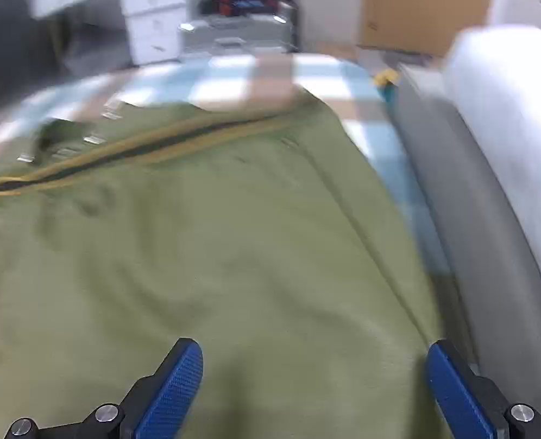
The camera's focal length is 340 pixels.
> Check whether the spot at pixel (x=385, y=50) lies at a greater depth than the spot at pixel (x=519, y=270).
yes
> Check whether the spot at pixel (x=446, y=343) lies at a greater depth than the spot at pixel (x=421, y=322).
no
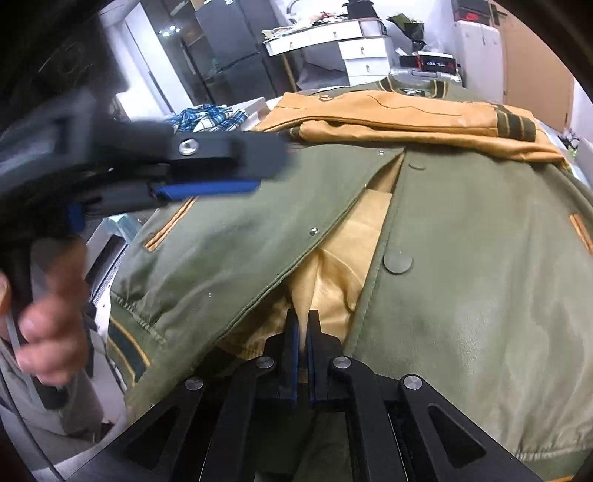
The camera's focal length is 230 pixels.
> Check whether the spot at pixel (x=354, y=231) lies at a greater depth than the spot at pixel (x=191, y=389).
yes
> Check whether the spot at pixel (x=439, y=384) lies at a greater depth than the spot at pixel (x=217, y=107).
no
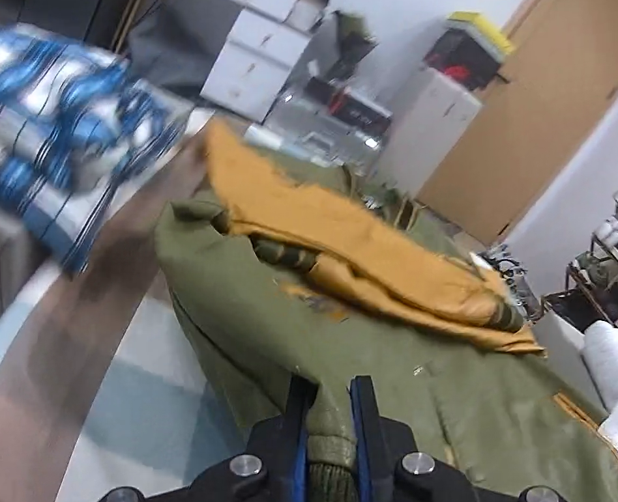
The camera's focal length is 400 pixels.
> Check whether the spot at pixel (x=500, y=203) lies at a greater depth than the spot at pixel (x=169, y=14).
yes
> Check whether the spot at pixel (x=570, y=318) lies at a greater depth than the spot at pixel (x=261, y=488).
yes
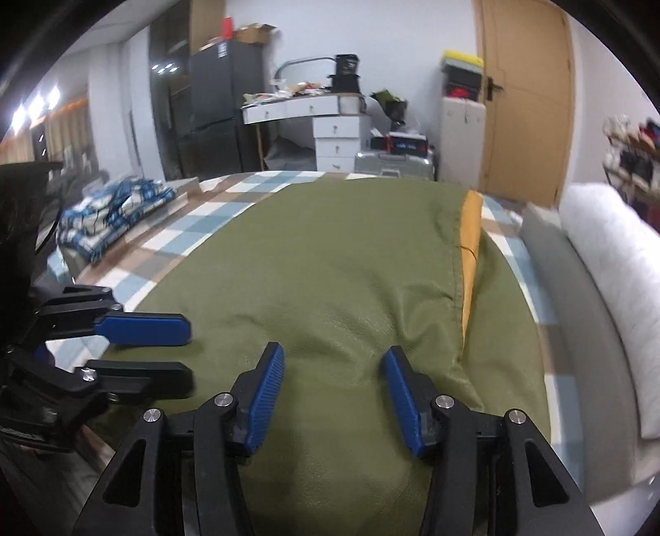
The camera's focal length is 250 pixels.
> Check whether the spot at pixel (x=398, y=375) lies at a greater depth than the spot at pixel (x=181, y=310).
no
> Check whether the spot at pixel (x=402, y=382) lies at a greater depth than the spot at pixel (x=185, y=225).
no
